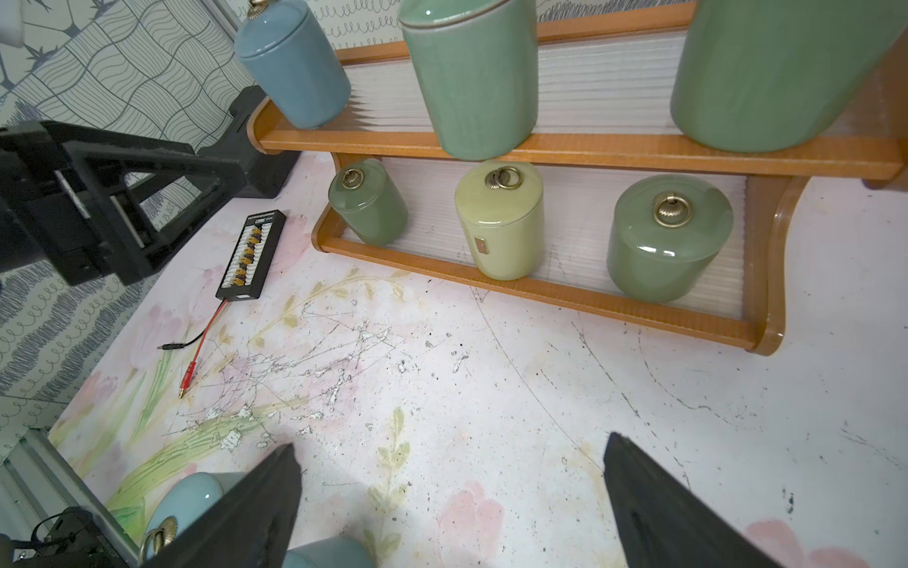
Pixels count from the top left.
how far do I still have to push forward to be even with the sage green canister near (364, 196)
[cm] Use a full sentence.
The fingertips would come level with the sage green canister near (364, 196) after a forward move of 28.6 centimeters.
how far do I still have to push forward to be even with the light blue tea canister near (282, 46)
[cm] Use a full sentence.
The fingertips would come level with the light blue tea canister near (282, 46) after a forward move of 25.2 centimeters.
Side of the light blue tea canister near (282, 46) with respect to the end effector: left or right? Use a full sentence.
For alignment with the light blue tea canister near (282, 46), the direction of travel is left.
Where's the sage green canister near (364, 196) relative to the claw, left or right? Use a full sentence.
The lateral correction needed for the sage green canister near (364, 196) is to the left.
